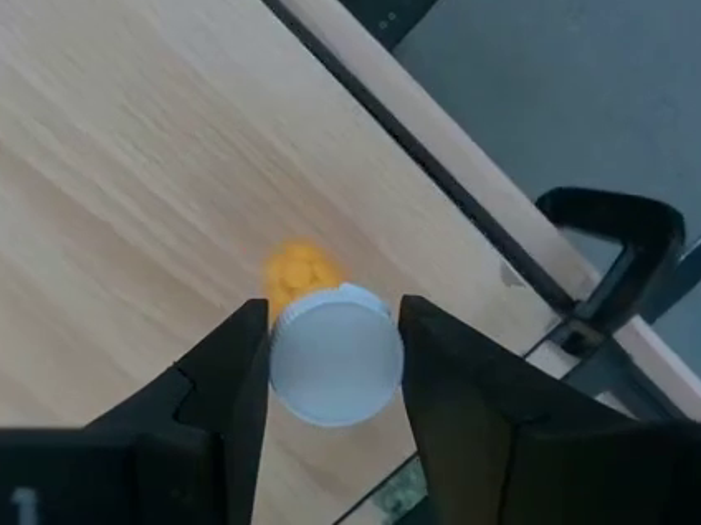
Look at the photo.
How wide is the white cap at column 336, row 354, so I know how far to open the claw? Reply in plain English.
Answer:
Side to side, the width of the white cap at column 336, row 354 is about 2.5cm.
